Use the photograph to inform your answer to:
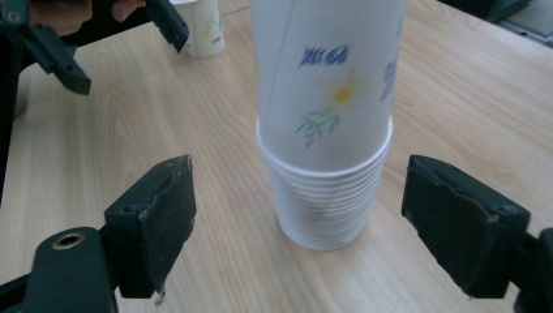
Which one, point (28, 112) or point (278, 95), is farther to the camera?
point (28, 112)

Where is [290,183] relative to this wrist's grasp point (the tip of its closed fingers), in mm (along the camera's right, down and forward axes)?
(-1, 8, 38)

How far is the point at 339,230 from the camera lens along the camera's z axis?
0.604ft

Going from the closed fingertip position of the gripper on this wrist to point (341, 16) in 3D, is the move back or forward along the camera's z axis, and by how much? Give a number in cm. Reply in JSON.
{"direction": "back", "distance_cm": 2.3}

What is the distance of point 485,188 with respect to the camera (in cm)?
7.1

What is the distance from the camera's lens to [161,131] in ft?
1.032

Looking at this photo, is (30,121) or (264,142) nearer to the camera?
(264,142)

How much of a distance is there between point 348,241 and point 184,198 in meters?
0.154

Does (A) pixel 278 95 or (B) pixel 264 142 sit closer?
(A) pixel 278 95

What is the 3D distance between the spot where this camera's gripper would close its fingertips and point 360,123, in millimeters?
35

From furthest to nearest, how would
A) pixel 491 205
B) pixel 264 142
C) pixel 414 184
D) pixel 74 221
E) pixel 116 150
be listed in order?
pixel 116 150 > pixel 74 221 > pixel 264 142 > pixel 414 184 > pixel 491 205

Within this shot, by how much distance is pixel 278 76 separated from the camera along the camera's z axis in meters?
0.110

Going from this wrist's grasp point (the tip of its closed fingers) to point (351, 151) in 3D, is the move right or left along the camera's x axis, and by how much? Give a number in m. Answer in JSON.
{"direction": "right", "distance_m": 0.026}

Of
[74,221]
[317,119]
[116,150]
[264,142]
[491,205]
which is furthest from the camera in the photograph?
[116,150]

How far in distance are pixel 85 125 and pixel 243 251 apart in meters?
0.258

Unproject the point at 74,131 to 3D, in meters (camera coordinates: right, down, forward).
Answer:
(-0.238, -0.030, 0.333)

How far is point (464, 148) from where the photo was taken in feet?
0.828

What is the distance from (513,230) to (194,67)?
15.22 inches

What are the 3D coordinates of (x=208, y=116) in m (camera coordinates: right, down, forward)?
(-0.076, -0.045, 0.319)

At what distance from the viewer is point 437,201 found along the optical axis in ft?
0.253

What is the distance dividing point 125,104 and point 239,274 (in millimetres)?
263

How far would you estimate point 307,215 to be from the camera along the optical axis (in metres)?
0.170

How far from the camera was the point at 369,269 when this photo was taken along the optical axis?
7.88 inches

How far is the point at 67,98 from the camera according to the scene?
0.376 meters

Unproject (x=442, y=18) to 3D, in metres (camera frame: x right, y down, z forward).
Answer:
(0.227, -0.187, 0.382)

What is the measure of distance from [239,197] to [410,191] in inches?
7.04

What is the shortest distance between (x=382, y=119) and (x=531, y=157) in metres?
0.201
